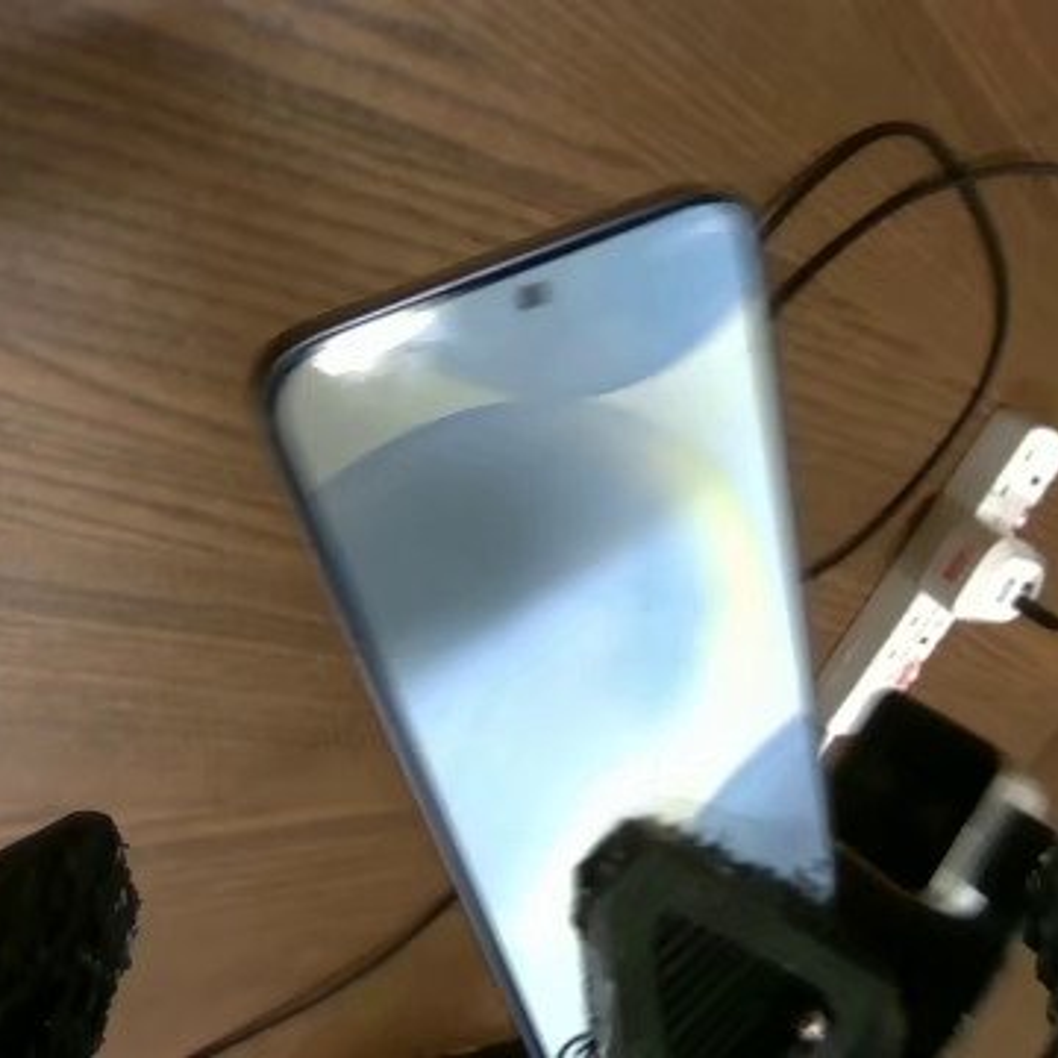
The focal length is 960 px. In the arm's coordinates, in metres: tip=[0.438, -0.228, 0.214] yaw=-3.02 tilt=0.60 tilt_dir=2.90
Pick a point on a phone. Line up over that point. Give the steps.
Phone: pixel (524, 421)
Spot straight below the gripper: (410, 607)
Error right in the image: about 0.020 m
Error up in the image: about 0.021 m
Image right, in the arm's axes = (cos(yaw), sin(yaw)) = (cos(-3.02), sin(-3.02)) = (-0.993, -0.121)
Image up, in the arm's axes = (-sin(yaw), cos(yaw)) = (0.121, -0.993)
Move = error right * image right + error up * image up = 0.020 * (-0.993, -0.121) + 0.021 * (0.121, -0.993) = (-0.017, -0.023) m
Goal = tip + move = (0.438, -0.228) + (-0.017, -0.023) = (0.421, -0.251) m
Length of the move = sqrt((-0.017)^2 + (-0.023)^2) = 0.029 m
Lined up to begin with (within 0.02 m)? 0.029 >= 0.02, so no
